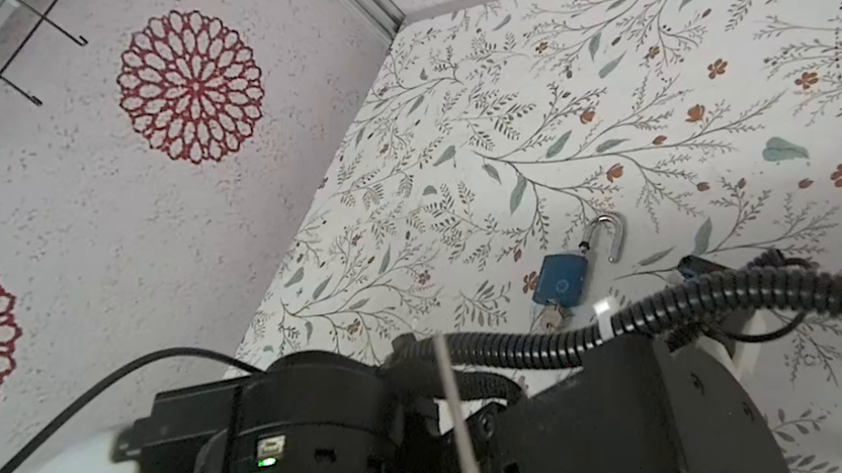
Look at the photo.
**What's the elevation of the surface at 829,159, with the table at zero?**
0.000 m

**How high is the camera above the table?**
0.376 m

